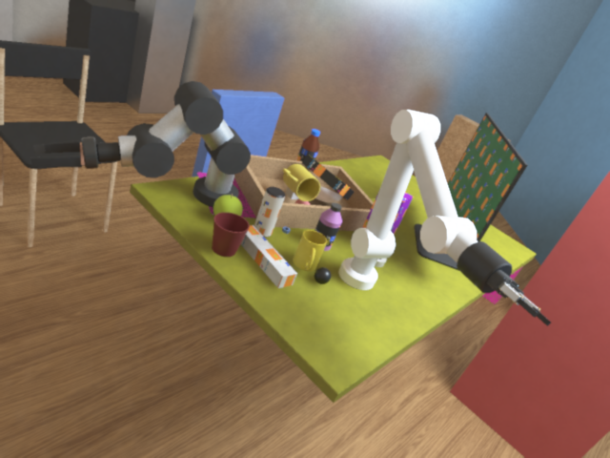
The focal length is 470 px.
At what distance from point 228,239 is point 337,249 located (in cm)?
37.3

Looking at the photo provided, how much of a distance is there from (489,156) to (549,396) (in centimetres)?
127.0

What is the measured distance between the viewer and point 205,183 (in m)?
1.347

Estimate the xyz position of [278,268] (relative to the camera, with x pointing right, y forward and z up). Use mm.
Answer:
(-63, 1129, -94)

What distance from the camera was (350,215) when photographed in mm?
1449

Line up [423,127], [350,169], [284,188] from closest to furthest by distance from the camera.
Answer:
1. [423,127]
2. [284,188]
3. [350,169]

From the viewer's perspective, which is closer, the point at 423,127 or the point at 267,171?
the point at 423,127

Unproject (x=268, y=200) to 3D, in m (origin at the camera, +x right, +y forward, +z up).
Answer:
(-0.096, 1.237, 0.074)

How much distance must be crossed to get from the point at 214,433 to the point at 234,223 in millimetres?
1013

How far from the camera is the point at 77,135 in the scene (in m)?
2.416

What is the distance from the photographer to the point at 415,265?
144.0cm

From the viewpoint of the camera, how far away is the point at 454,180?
66.28 inches

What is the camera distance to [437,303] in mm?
1301

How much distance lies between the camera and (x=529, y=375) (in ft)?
6.978

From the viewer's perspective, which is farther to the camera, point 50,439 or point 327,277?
point 50,439

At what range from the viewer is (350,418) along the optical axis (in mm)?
2071

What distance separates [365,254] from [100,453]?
1.173 m

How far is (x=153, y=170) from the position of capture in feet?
3.827

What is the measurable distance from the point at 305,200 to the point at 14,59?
1650 millimetres

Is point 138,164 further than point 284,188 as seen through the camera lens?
No

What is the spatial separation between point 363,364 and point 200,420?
1.074 meters

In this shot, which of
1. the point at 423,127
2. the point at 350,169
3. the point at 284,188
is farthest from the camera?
the point at 350,169

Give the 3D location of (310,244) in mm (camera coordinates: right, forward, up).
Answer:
(13, 1186, -39)
